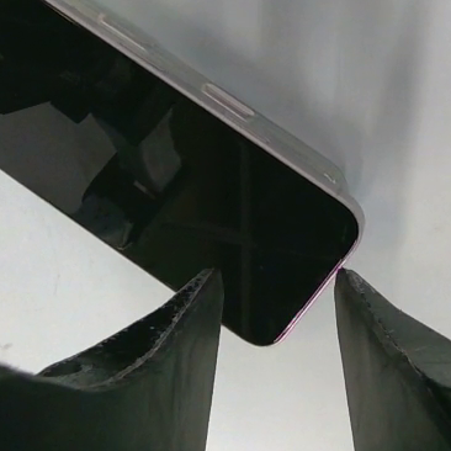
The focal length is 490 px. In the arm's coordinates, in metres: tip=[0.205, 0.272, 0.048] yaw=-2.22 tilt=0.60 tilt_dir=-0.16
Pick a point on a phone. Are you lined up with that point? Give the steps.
Phone: at (150, 157)
Where the gripper would land if lowered vertically: (299, 236)
Offset right in the image ≈ -0.055 m
Offset up in the image ≈ 0.026 m
Image right, in the arm's axes = (cos(yaw), sin(yaw)) = (cos(-2.22), sin(-2.22)) = (-0.605, -0.797)
Image up, in the arm's axes = (-sin(yaw), cos(yaw)) = (0.797, -0.605)
Move = offset right * image right + offset up * image up = -0.055 * (-0.605, -0.797) + 0.026 * (0.797, -0.605) = (0.054, 0.028) m
Goal = tip + move = (0.205, 0.272) + (0.054, 0.028) = (0.259, 0.300) m
Distance to move = sqrt(0.054^2 + 0.028^2) = 0.061 m
Lined up (within 0.02 m)? 0.061 >= 0.02, so no
